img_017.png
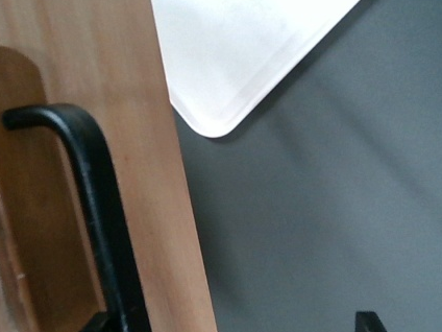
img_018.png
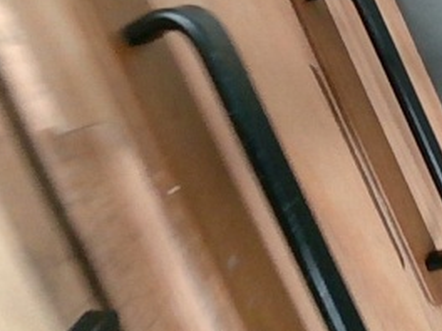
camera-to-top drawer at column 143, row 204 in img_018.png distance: 185 mm.
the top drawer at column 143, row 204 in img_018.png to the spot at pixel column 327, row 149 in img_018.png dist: 110 mm.
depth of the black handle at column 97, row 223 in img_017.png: 126 mm.
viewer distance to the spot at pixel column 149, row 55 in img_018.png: 204 mm.
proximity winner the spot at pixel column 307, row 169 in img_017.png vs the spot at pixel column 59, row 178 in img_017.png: The spot at pixel column 59, row 178 in img_017.png.
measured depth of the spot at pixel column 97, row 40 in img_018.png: 191 mm.
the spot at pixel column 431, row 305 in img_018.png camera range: 307 mm.
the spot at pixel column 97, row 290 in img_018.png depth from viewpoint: 171 mm.
